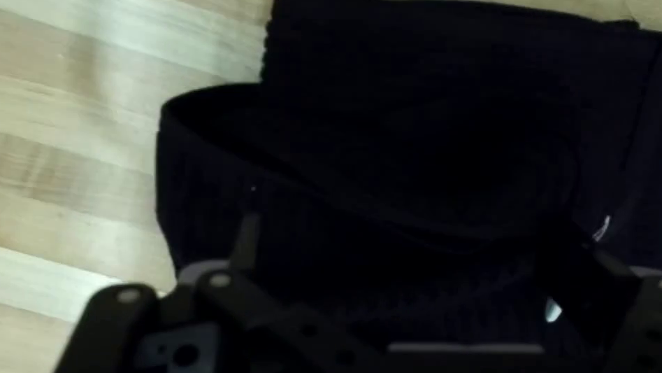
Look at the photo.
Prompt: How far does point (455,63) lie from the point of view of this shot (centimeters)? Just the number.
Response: 21

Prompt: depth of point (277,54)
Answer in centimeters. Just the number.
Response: 21

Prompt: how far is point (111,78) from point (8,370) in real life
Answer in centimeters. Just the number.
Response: 15

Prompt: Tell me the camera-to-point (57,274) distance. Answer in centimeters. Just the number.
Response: 24

